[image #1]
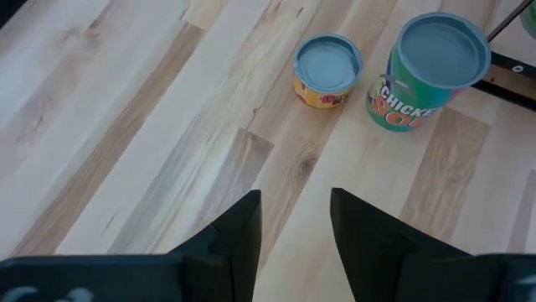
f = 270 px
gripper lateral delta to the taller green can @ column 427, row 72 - right 10.4 cm
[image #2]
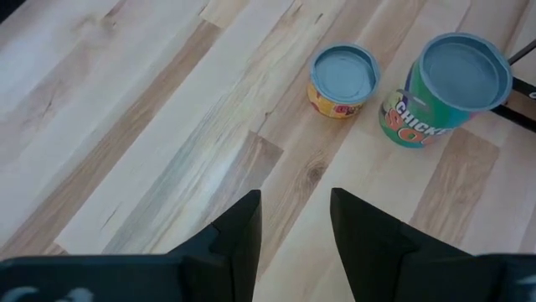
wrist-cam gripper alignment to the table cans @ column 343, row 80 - right 5.8 cm and up 3.3 cm
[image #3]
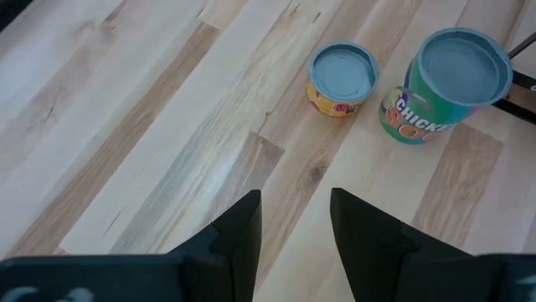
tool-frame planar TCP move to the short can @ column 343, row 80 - right 5.8 cm and up 3.4 cm
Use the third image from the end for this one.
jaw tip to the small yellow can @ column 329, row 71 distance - 18.2 cm
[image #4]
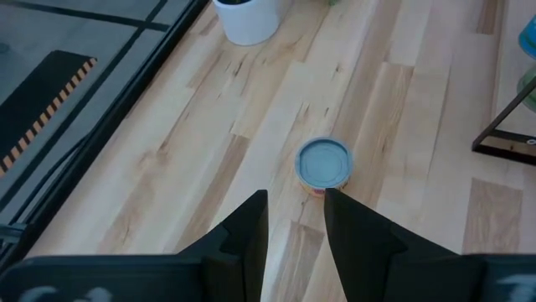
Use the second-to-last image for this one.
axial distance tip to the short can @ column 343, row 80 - 16.6 cm
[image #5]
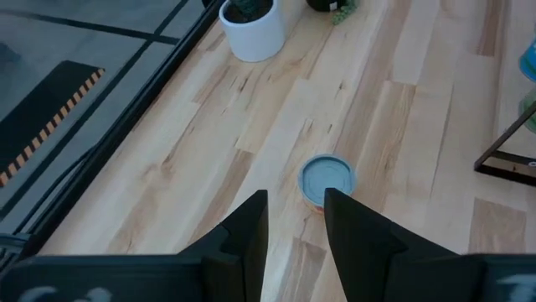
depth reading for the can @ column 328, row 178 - 31.5 cm
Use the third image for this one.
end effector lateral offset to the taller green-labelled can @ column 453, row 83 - right 12.2 cm
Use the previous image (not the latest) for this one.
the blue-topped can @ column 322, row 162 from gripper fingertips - 20.8 cm
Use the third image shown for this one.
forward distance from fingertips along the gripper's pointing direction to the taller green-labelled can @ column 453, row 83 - 10.5 cm
